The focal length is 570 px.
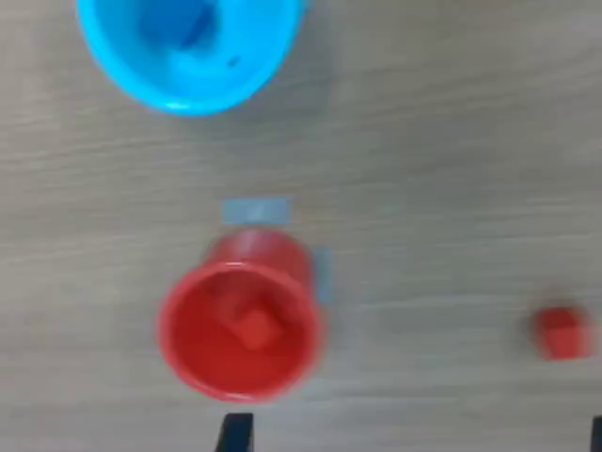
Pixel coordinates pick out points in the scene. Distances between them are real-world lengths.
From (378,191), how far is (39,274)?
24.3 centimetres

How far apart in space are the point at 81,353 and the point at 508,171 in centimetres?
32.7

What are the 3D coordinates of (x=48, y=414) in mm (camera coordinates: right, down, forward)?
(-198, 147, 456)

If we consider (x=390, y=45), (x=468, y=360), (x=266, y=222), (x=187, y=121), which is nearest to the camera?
(x=390, y=45)

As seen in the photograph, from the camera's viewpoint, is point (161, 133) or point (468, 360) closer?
point (161, 133)

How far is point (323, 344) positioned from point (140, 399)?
0.150m

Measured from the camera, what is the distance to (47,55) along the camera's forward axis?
1.130 ft

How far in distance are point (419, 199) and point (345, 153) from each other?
5.6 cm

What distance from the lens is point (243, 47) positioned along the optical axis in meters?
0.328

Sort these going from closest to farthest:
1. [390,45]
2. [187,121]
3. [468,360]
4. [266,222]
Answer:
[390,45] → [187,121] → [266,222] → [468,360]

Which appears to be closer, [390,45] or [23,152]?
[390,45]

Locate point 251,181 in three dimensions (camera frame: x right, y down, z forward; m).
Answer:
(-0.031, -0.030, 0.370)

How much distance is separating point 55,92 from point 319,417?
295mm

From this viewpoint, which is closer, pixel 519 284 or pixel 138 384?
pixel 519 284

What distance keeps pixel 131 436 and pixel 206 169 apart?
9.27 inches

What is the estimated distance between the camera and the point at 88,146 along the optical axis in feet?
1.203

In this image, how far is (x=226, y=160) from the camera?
1.197 ft

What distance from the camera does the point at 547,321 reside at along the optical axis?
384mm

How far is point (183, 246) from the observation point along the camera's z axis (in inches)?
15.42

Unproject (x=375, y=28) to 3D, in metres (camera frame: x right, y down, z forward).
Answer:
(0.043, -0.113, 0.327)

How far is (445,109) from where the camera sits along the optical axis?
34.4 cm

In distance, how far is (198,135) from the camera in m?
0.359

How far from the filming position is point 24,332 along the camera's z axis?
1.403ft
